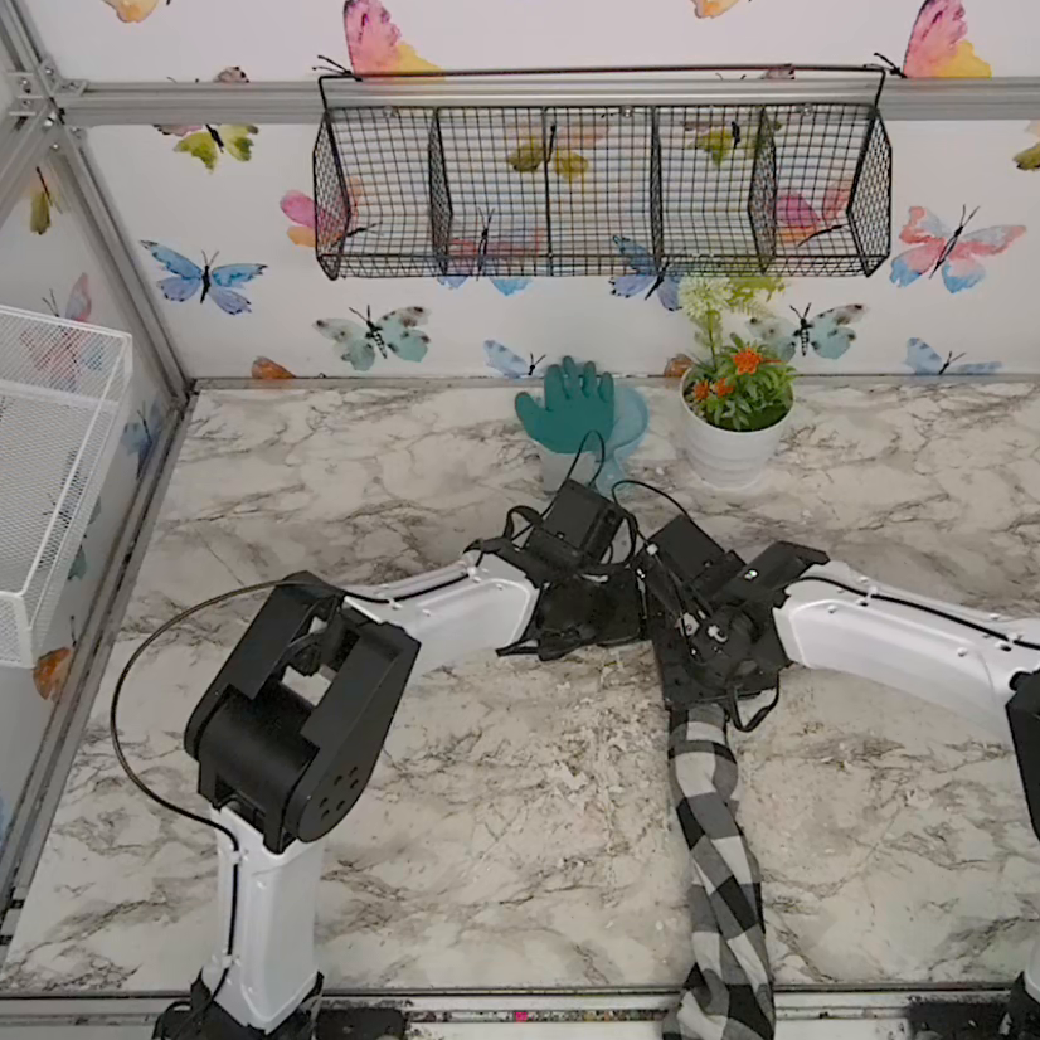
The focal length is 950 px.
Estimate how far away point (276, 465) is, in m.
1.159
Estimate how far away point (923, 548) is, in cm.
107.3
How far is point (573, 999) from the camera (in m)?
0.794
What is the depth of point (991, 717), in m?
0.525
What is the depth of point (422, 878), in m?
0.848
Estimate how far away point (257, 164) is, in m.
1.027
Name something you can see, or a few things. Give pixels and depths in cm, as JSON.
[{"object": "potted plant white pot", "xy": [735, 406], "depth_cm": 102.5}]
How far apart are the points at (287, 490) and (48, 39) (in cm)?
51.5
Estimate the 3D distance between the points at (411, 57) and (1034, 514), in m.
0.852
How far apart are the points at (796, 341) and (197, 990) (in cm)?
95.7
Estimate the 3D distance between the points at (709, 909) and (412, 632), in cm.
40.9
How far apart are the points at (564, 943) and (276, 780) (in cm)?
41.0
